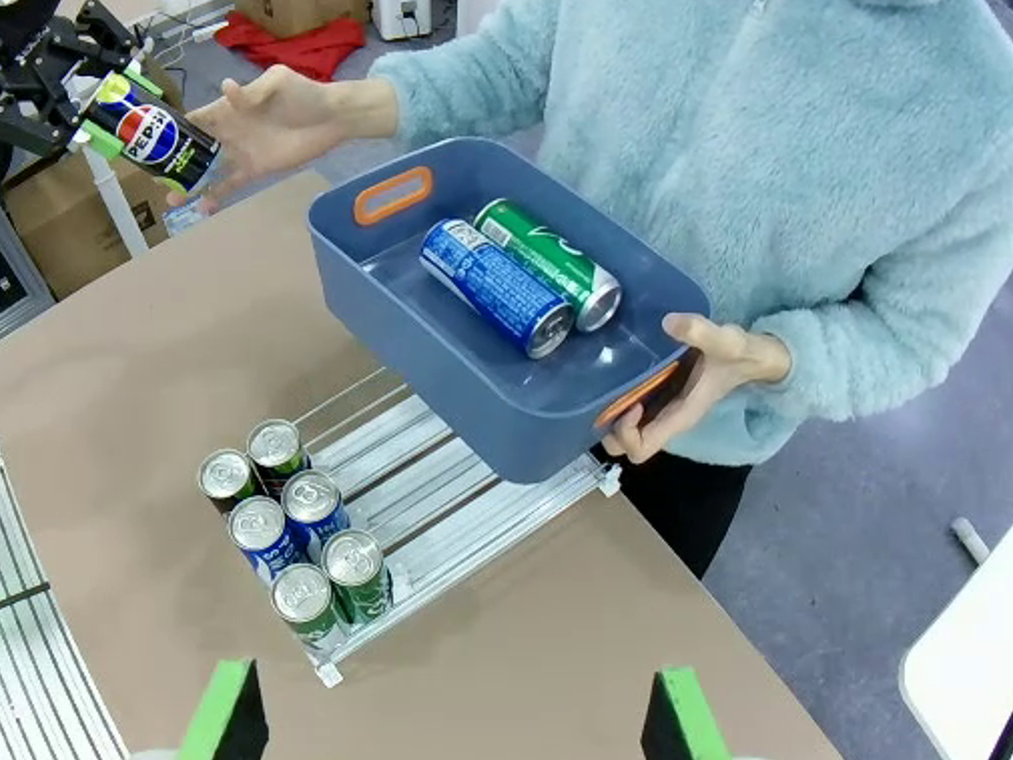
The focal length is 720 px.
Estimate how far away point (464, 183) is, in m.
0.606
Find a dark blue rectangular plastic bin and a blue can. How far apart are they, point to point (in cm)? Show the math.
Dark blue rectangular plastic bin: pixel (526, 414), depth ≈ 44.7 cm
Blue can: pixel (534, 317), depth ≈ 51.6 cm
Gap in the image plane ≈ 7.9 cm
Depth gap = 51.6 - 44.7 = 6.9 cm
Total distance = √(gap in the image plane² + depth gap²) = √(7.9² + 6.9²) = 10.5 cm
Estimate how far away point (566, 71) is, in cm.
61.2
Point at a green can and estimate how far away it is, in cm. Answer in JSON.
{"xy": [538, 247], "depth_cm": 54.7}
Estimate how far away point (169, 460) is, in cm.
81.5
